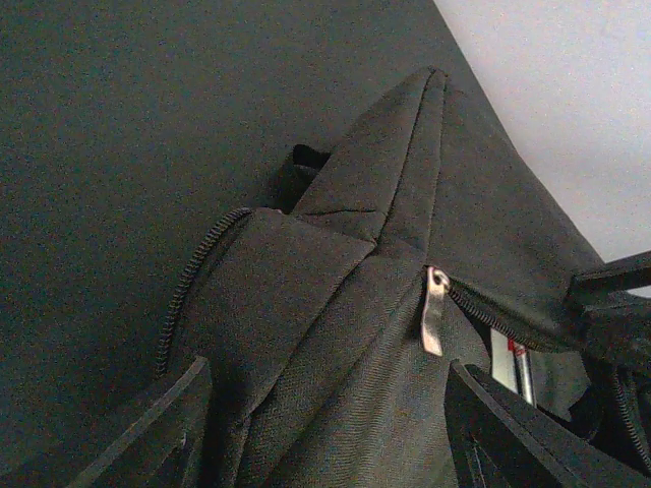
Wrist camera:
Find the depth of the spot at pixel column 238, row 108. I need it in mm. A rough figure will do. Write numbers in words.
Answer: three hundred twenty-six millimetres
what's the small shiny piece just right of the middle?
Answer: It's a metal zipper pull.
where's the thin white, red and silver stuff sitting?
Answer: It's inside the open black fabric case.
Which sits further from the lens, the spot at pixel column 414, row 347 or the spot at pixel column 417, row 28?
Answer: the spot at pixel column 417, row 28
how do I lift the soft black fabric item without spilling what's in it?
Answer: keep the opening facing up
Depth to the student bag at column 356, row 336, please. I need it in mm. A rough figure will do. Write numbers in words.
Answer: one hundred eighteen millimetres
